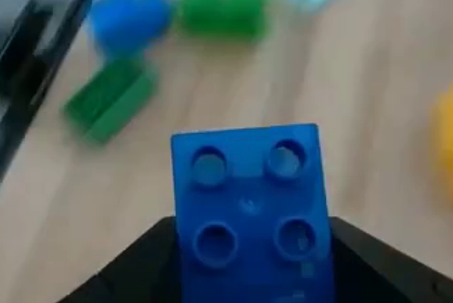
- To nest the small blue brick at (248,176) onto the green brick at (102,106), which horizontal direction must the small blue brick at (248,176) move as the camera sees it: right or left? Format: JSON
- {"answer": "left"}
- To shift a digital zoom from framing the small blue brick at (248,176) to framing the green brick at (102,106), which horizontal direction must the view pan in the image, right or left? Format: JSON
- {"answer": "left"}
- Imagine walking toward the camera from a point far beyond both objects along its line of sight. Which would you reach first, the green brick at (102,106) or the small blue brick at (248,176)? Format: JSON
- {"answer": "the green brick"}
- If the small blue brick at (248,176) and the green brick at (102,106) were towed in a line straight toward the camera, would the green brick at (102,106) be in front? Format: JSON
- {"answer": "no"}
